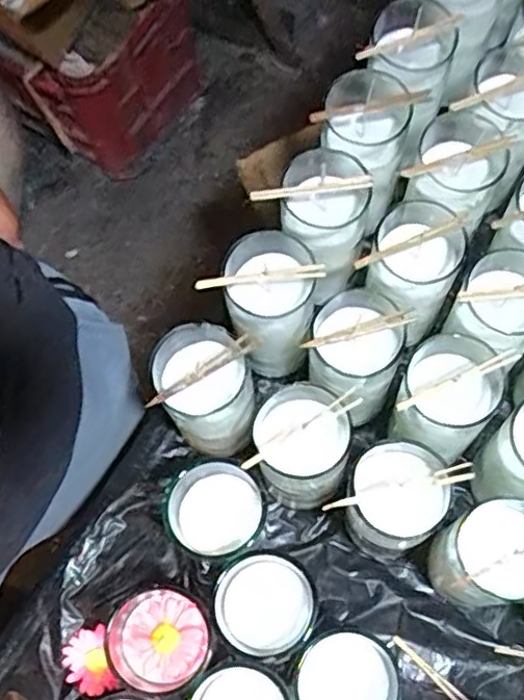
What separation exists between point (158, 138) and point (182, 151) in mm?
90

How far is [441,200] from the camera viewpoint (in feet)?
1.70

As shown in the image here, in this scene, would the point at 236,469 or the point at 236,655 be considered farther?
the point at 236,469

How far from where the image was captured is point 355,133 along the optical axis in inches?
21.95

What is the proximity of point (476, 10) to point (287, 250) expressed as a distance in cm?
28.2

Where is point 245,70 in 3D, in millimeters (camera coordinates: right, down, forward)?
(-32, -611, 1596)

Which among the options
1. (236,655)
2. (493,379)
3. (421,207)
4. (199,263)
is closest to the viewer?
(236,655)

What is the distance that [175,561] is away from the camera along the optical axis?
529mm

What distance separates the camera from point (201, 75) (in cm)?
153.2

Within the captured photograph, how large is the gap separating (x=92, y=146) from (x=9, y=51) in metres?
0.21

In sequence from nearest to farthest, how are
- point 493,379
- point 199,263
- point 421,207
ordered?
point 493,379 < point 421,207 < point 199,263

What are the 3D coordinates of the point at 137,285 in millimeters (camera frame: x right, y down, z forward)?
(-257, -128, 1446)

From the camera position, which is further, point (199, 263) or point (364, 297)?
point (199, 263)

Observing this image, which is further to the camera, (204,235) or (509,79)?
(204,235)

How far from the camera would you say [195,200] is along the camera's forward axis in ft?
4.93

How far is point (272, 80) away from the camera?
5.079ft

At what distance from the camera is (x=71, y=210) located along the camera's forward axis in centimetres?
149.4

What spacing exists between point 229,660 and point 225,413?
0.542ft

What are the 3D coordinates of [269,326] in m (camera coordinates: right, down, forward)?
(0.006, -0.016, 0.492)

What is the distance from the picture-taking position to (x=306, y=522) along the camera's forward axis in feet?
1.77

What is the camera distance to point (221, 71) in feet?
5.36

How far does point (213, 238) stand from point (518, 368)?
37.33 inches

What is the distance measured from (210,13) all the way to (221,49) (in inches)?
3.52
